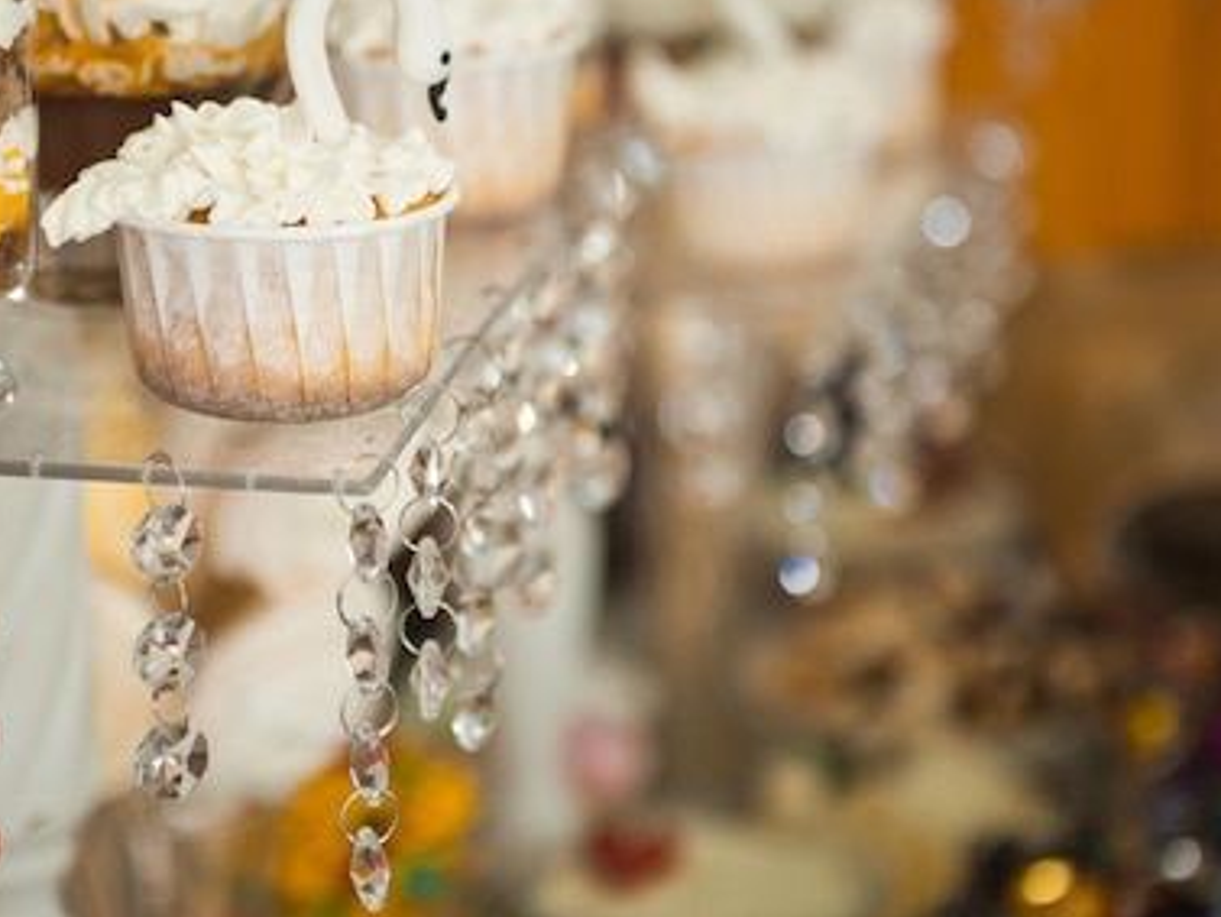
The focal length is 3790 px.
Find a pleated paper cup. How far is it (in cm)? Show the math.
Location: (283, 312)
Edges: (127, 322), (438, 302)
Span in the image = √((438 − 127)² + (322 − 302)²) = 312 px
Real span ≈ 5.9 cm
Depth = focal length × real span / span in the image = 3790 × 5.9 / 312 = 71.7 cm
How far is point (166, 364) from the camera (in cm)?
73.1
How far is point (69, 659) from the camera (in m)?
0.912
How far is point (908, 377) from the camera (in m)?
1.133
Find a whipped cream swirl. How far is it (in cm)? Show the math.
Location: (251, 173)
Edges: (50, 205), (455, 166)
Span in the image = √((455 − 50)² + (205 − 166)²) = 407 px
Real span ≈ 7.8 cm
Depth = focal length × real span / span in the image = 3790 × 7.8 / 407 = 72.6 cm
